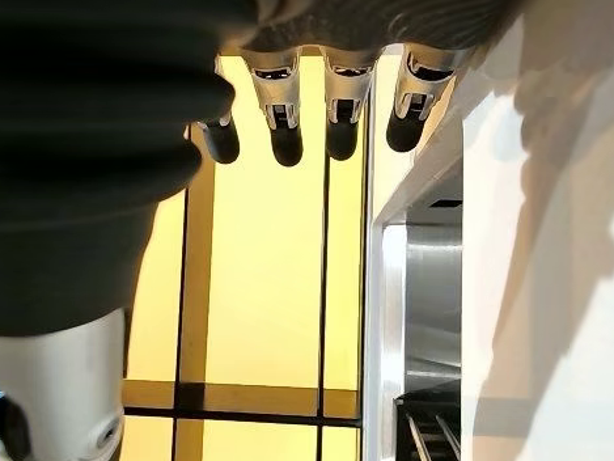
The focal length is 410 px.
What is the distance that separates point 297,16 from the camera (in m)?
0.09

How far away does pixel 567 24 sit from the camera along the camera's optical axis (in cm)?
8.5

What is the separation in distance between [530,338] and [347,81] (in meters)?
0.09

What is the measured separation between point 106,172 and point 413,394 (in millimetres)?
516

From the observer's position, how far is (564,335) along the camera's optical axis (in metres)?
0.09

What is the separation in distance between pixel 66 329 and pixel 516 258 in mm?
100

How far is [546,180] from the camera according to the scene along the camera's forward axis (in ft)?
0.30

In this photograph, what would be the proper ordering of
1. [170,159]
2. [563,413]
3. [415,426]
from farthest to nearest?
[415,426] → [563,413] → [170,159]

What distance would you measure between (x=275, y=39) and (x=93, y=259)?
0.230ft

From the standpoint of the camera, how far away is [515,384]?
0.11 metres

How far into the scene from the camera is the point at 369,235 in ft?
1.91

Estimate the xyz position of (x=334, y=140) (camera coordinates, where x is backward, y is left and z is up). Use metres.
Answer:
(-0.180, -0.012, 0.038)

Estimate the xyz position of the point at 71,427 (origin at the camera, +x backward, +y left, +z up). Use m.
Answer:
(-0.068, 0.041, -0.034)

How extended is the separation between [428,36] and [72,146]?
8.4 centimetres

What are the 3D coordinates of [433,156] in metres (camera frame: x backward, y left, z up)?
(-0.204, -0.061, 0.035)

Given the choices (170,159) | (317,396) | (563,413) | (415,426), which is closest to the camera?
(170,159)

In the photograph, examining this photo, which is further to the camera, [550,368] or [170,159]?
[550,368]

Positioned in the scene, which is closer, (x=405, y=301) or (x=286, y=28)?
(x=286, y=28)

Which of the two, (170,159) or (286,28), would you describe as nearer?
(170,159)

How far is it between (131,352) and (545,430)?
78.7 cm

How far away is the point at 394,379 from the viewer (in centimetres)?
51.9

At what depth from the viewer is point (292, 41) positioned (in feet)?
0.35

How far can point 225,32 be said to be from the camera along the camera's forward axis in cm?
6.1
